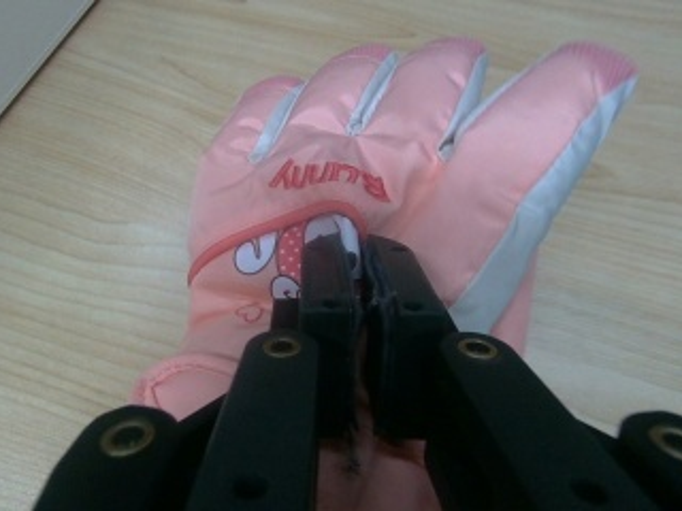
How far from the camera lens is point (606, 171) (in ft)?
0.721

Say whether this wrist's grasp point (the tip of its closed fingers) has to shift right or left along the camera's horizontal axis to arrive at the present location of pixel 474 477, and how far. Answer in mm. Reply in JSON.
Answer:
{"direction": "right", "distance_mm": 17}

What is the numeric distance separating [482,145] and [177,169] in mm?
142

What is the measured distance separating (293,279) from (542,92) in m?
0.081

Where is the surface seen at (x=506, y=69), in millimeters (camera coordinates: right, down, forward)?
(85, -97, 247)

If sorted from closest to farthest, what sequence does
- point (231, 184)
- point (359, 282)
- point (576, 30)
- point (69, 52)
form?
point (359, 282) < point (231, 184) < point (69, 52) < point (576, 30)

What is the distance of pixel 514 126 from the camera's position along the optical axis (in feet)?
0.384

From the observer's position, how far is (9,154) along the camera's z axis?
204mm

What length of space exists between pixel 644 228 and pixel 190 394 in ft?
0.661

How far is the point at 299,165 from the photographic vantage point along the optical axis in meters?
0.113

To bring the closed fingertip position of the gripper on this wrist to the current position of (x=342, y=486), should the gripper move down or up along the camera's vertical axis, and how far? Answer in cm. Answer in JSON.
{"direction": "down", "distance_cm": 3.5}

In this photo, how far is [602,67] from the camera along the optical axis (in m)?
0.121

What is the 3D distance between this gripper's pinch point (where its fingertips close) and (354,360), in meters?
0.032

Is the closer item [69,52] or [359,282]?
[359,282]

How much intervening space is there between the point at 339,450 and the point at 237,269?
43mm

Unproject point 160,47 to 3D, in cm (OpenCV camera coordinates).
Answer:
(-9.7, -11.1, 24.0)

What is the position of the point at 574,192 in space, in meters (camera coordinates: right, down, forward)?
(0.103, -0.028, 0.213)

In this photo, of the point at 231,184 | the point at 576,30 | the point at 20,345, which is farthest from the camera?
the point at 576,30

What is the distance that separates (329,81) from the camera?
13.7 centimetres

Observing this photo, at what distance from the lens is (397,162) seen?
0.117 meters

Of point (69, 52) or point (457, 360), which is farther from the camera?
point (69, 52)

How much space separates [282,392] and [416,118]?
0.089 m

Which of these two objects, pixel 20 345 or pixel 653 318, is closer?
pixel 20 345

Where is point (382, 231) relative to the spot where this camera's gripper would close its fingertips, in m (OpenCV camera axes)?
(0.010, -0.013, 0.005)

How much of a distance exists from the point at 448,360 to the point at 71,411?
0.487ft

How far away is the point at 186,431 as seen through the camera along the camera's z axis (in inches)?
2.29

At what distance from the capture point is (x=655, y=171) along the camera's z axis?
0.221 m
